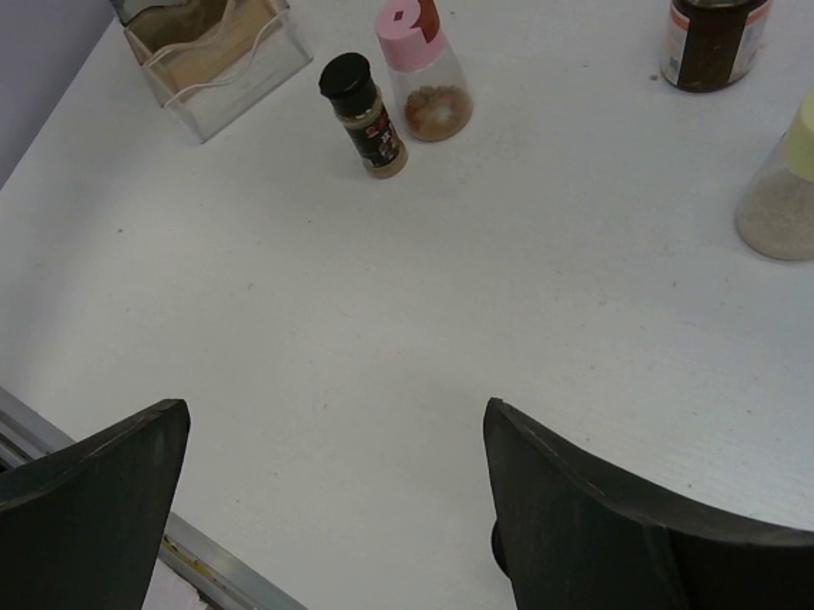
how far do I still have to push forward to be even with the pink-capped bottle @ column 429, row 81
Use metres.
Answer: 0.363
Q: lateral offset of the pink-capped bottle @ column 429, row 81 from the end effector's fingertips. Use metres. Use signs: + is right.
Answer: +0.061
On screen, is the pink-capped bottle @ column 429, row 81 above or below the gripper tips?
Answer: above
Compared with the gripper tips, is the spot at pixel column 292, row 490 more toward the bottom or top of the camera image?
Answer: bottom
